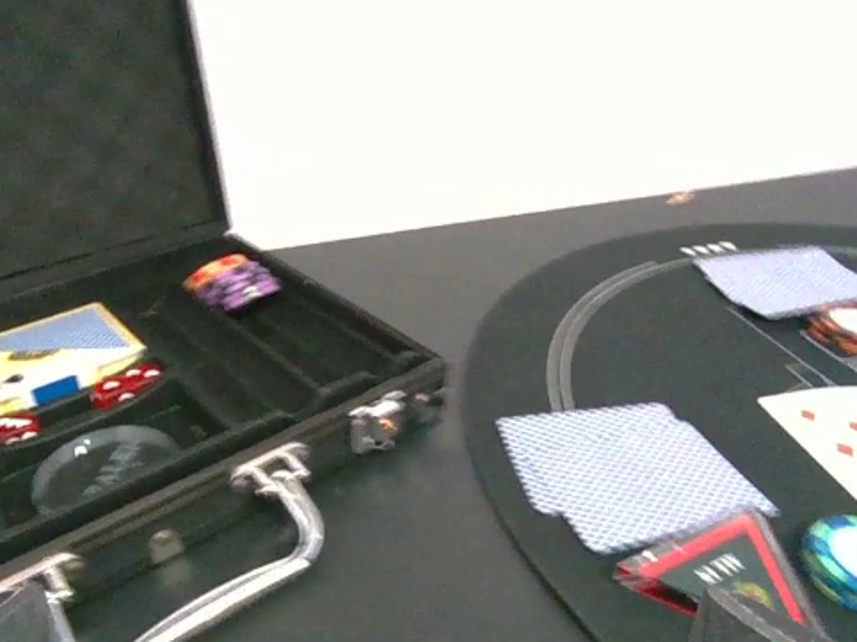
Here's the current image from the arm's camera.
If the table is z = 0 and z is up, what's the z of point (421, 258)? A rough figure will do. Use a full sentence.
Measured up from the table, point (421, 258) is at 0 centimetres.

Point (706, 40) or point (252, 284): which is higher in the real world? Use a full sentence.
The one that's higher is point (706, 40).

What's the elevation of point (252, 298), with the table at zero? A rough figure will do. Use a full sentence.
Point (252, 298) is 3 centimetres above the table.

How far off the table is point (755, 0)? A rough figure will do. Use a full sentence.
Relative to the table, the height of point (755, 0) is 14 centimetres.

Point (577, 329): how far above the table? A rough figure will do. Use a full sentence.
Measured up from the table, point (577, 329) is at 0 centimetres.

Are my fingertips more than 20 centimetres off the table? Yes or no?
No.

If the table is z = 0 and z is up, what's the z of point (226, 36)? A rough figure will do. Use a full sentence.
Relative to the table, the height of point (226, 36) is 14 centimetres.

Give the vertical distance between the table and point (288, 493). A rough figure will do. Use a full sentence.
Measured up from the table, point (288, 493) is at 2 centimetres.

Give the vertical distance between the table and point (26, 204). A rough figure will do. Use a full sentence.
Point (26, 204) is 8 centimetres above the table.

